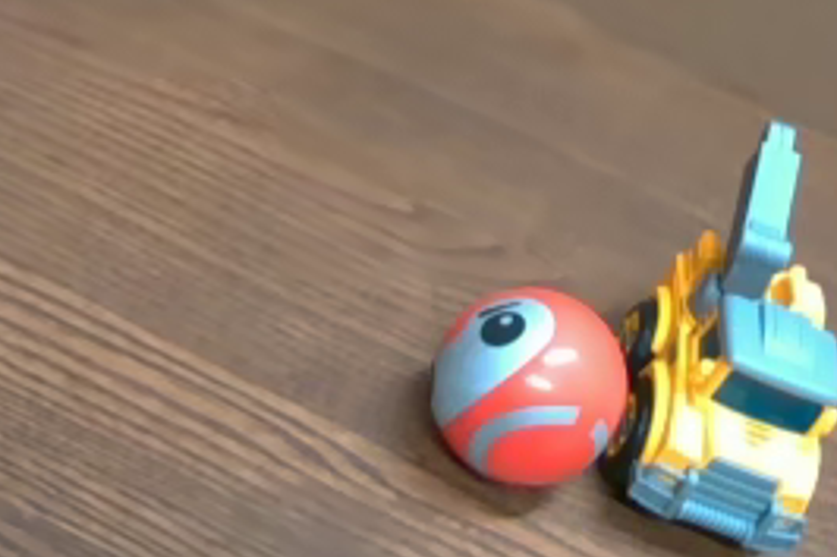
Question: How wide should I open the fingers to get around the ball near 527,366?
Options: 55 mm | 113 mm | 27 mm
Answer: 55 mm

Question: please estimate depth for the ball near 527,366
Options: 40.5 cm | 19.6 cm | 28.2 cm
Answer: 28.2 cm

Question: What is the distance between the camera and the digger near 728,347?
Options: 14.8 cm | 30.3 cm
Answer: 30.3 cm

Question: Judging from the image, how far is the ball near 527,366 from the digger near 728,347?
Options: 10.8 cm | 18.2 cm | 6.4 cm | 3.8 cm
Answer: 6.4 cm

